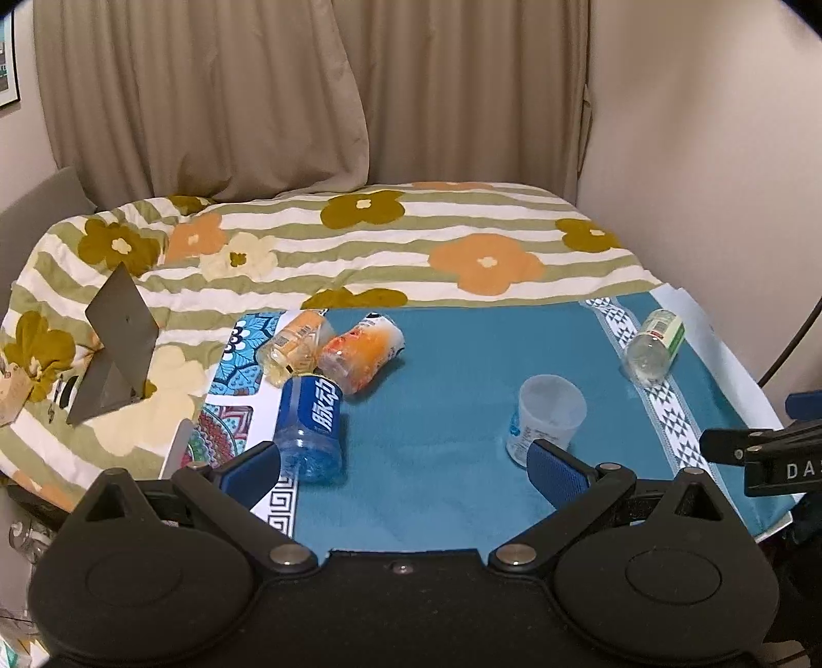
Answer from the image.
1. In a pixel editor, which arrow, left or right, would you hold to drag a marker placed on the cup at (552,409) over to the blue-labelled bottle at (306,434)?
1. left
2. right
1.
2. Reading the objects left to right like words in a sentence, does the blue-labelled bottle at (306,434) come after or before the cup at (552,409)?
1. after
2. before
2.
